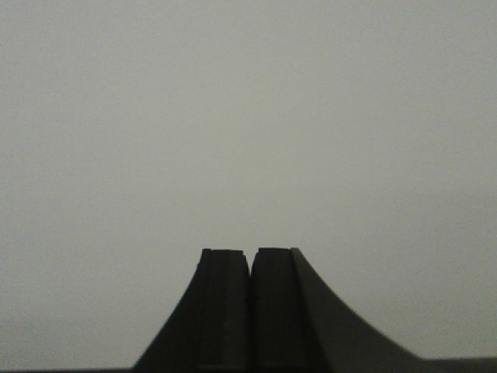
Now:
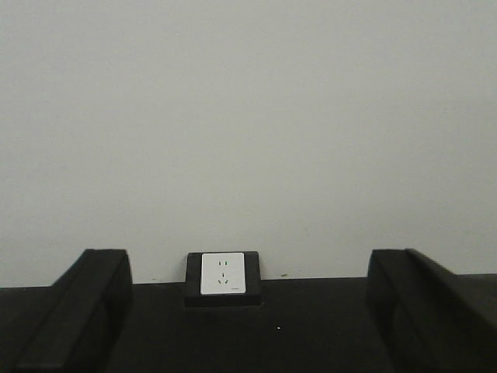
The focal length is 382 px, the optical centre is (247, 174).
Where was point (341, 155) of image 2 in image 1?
[333, 238]
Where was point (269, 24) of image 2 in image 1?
[264, 124]
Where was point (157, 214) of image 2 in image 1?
[158, 296]
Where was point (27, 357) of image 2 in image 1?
on the gripper
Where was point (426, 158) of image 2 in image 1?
[412, 241]
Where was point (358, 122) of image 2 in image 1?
[347, 207]
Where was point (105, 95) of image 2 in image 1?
[117, 185]
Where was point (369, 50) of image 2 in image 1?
[352, 145]
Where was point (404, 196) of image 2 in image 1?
[395, 278]
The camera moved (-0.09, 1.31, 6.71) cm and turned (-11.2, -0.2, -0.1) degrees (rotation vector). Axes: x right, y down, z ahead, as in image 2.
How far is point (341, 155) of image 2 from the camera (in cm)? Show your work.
Match in image 1: (333, 238)
Lens distortion: small
Corrected for the turn = (333, 238) rotated by (11.2, 0.2, 0.1) degrees = (333, 163)
Parallax in x = 333 − 341 = -8 px, too small to triangulate
Depth ≈ 76.0 cm
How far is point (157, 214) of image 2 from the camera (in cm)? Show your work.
Match in image 1: (158, 296)
Lens distortion: small
Corrected for the turn = (158, 296) rotated by (11.2, 0.2, 0.1) degrees = (163, 217)
Parallax in x = 163 − 157 = 6 px, too small to triangulate
Depth ≈ 77.0 cm
